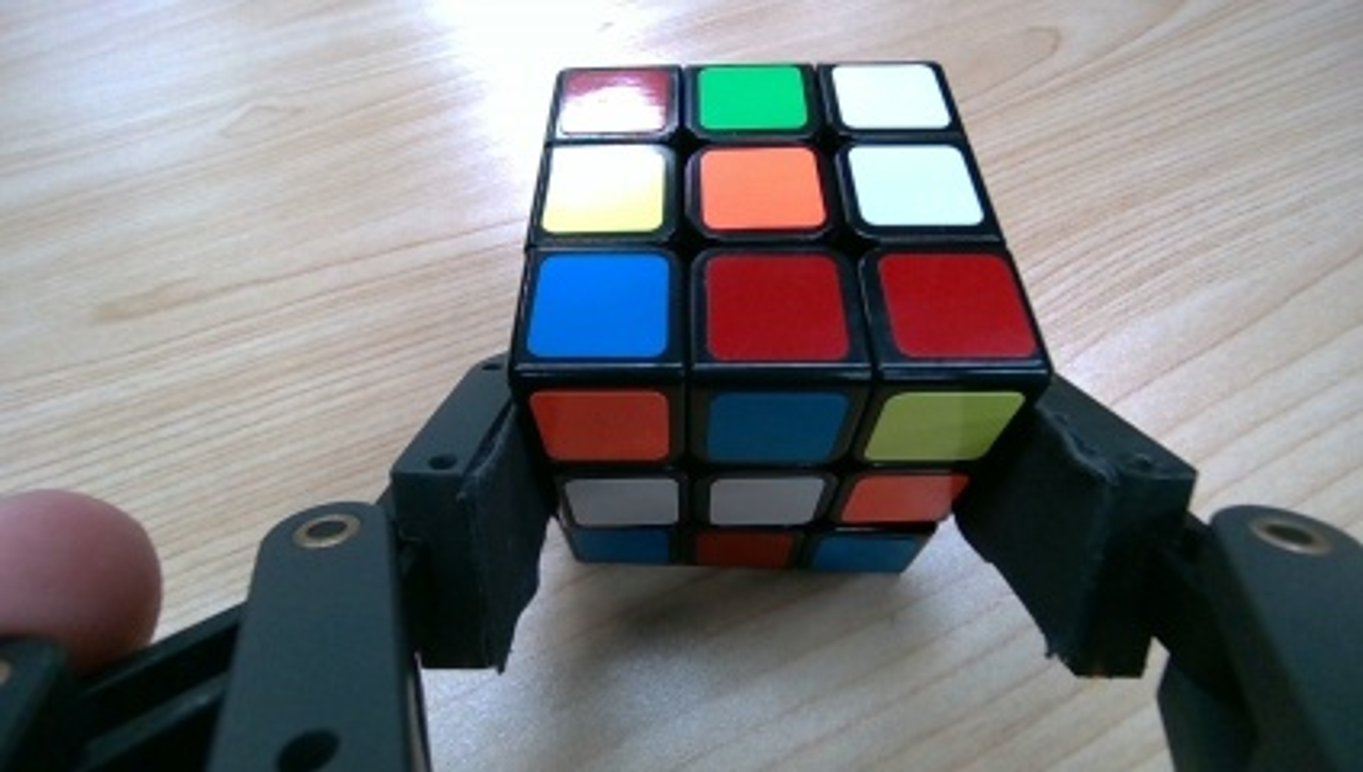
What would a ruler say the puzzle cube seen at (782,365) is, lengthwise?
Approximately 7.3 centimetres.
Could you tell me whether the puzzle cube seen at (782,365) would fit into a gap 3 centimetres wide? Write 1 for yes and 0 for no.
0
From where this photo was taken, how far away is the puzzle cube seen at (782,365)?
Approximately 6.7 centimetres.
